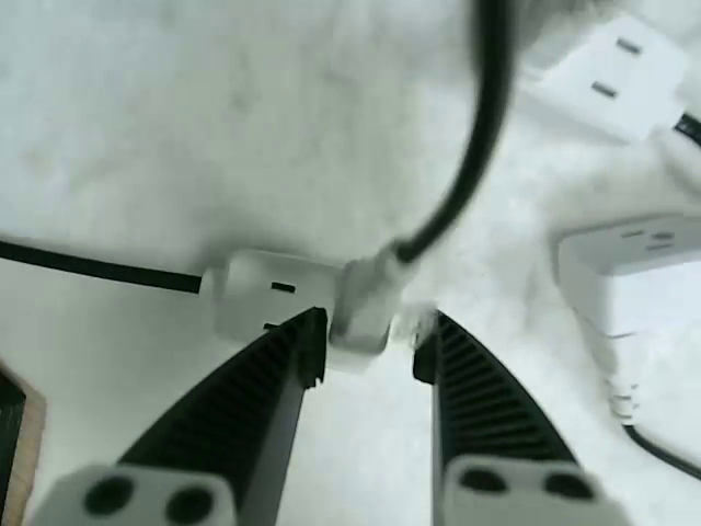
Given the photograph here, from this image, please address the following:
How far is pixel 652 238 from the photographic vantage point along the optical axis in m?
0.137

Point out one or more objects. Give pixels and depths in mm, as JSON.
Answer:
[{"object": "white socket block", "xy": [257, 299], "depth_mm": 147}]

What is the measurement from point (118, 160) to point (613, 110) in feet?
0.460

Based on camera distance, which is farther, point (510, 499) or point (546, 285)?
point (546, 285)

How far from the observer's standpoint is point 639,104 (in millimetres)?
131

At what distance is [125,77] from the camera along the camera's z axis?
144mm

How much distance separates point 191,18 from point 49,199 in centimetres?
6.9

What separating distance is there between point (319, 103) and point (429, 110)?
33 mm

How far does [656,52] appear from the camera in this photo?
0.420ft

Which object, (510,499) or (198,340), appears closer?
(510,499)

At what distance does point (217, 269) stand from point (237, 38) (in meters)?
0.068

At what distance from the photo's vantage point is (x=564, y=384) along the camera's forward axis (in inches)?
6.28

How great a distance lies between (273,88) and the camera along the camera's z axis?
5.71 inches

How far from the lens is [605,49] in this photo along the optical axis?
0.127m

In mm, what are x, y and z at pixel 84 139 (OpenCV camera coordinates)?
(-81, -37, 147)

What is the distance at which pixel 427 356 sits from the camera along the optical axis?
116mm

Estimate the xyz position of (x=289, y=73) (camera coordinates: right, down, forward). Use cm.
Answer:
(-2.0, -5.5, 14.4)

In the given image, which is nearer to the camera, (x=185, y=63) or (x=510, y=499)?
(x=510, y=499)
